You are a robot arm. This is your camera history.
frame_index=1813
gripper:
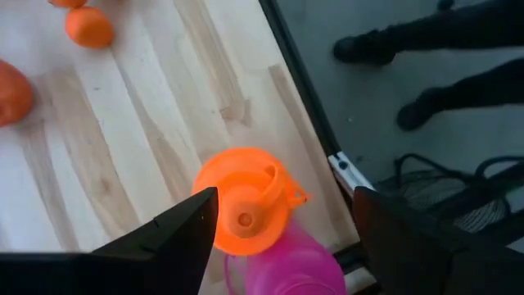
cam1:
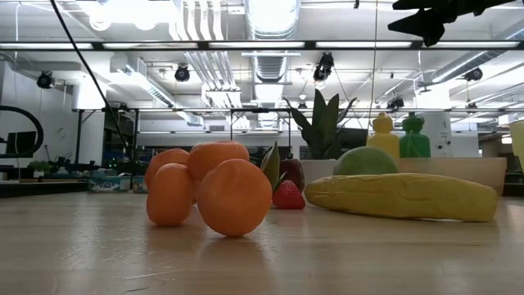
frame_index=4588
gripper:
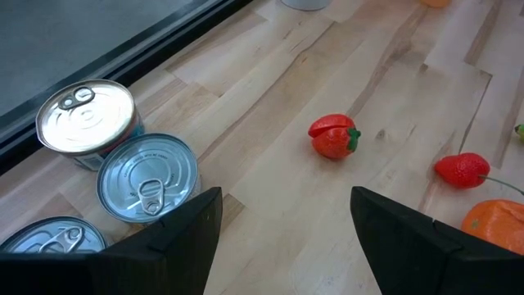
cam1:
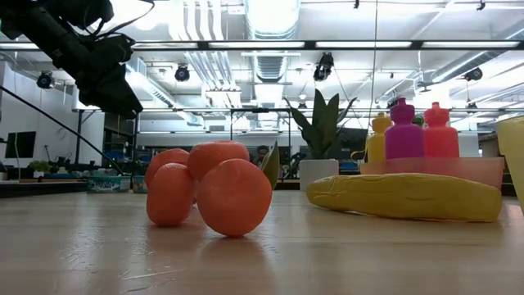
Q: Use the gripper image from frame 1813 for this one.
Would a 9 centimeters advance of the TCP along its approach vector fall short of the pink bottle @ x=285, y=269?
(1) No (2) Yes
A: 1
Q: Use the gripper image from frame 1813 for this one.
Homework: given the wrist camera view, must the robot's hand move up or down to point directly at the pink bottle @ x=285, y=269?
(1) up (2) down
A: 2
